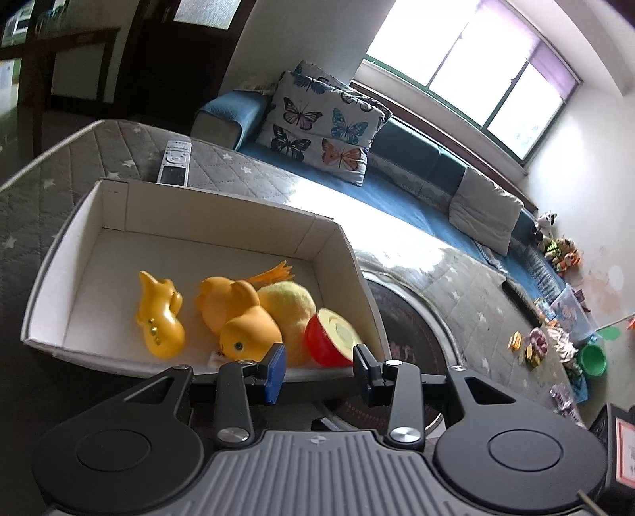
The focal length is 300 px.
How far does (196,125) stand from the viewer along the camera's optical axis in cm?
100.4

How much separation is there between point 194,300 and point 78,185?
0.270 meters

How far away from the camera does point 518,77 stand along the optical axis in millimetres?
1832

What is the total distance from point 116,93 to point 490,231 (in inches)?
115.72

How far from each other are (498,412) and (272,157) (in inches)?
55.89

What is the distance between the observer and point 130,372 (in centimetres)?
13.9

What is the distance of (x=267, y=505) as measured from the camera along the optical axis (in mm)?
40

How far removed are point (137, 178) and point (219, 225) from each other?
7.27 inches

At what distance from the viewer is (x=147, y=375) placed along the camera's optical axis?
0.144 m

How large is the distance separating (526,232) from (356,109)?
1739mm

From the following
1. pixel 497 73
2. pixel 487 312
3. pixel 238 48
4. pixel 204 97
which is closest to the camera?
pixel 487 312

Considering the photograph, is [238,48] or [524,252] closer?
[238,48]

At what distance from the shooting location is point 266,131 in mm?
1359

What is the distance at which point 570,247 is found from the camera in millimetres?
1739

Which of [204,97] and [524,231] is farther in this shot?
[524,231]

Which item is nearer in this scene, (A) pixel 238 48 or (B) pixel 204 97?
(A) pixel 238 48

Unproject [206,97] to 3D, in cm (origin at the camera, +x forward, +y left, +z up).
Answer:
(168.0, 79.8, 127.2)

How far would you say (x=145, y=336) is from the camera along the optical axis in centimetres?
19.2

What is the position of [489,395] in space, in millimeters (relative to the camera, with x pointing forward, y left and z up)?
(71, -50, -34)

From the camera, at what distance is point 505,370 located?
0.419 m

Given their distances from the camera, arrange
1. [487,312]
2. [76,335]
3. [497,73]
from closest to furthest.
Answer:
1. [76,335]
2. [487,312]
3. [497,73]

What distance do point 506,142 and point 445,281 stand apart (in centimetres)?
282.7

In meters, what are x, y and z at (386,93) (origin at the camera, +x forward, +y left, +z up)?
(2.019, -0.543, 1.514)
